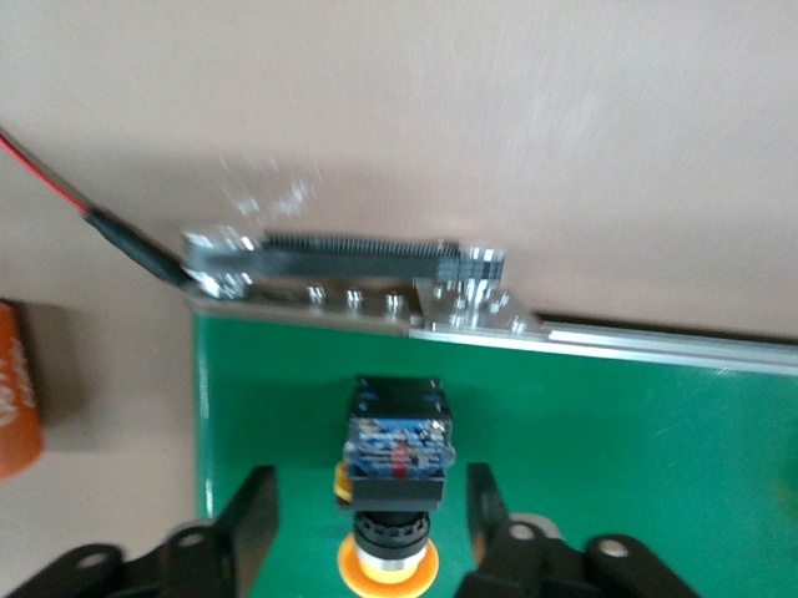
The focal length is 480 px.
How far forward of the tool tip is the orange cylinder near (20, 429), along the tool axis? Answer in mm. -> Approx. 62 millimetres
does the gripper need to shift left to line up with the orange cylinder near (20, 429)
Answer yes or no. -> Yes
